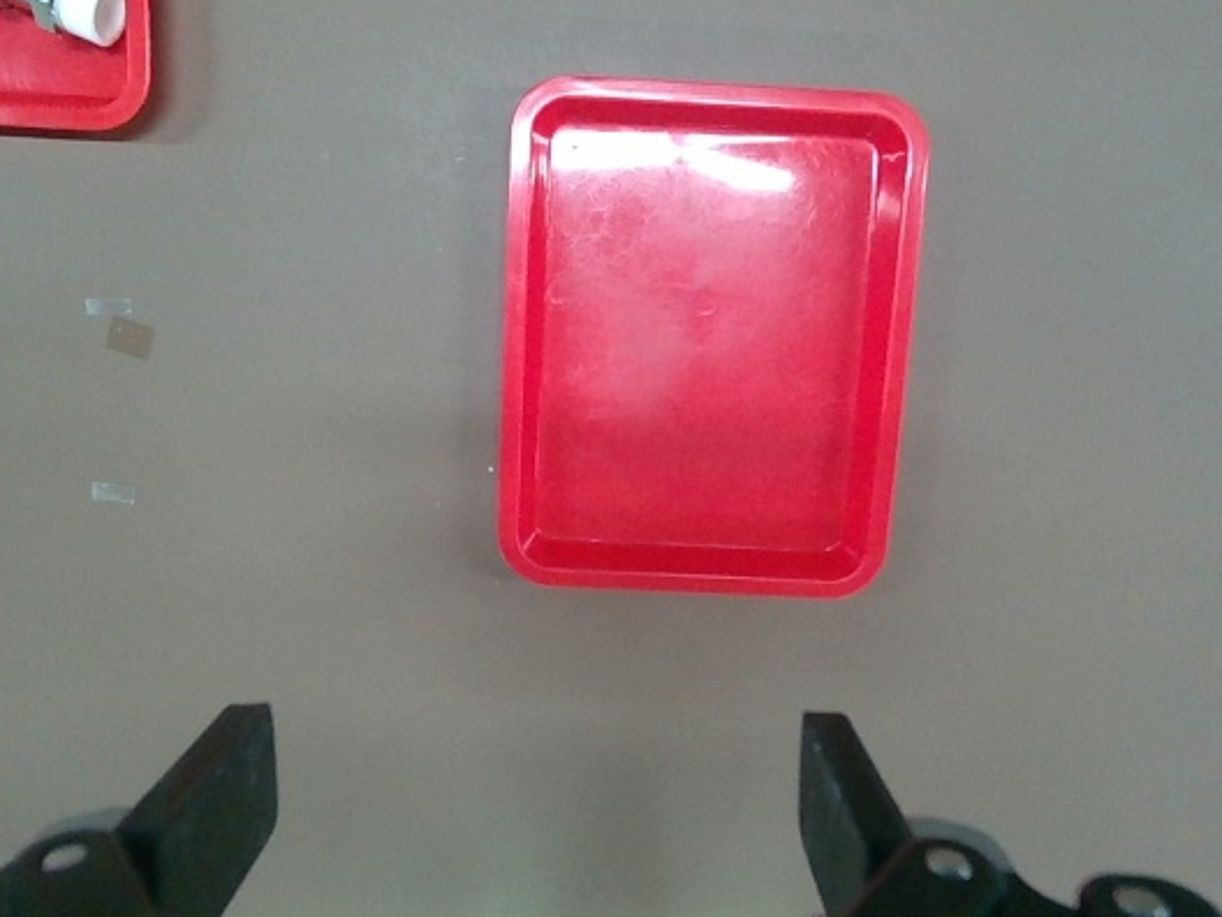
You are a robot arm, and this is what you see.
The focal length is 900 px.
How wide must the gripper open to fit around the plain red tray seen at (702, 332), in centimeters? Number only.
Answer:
26.3
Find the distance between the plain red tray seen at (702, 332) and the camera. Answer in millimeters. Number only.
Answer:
607
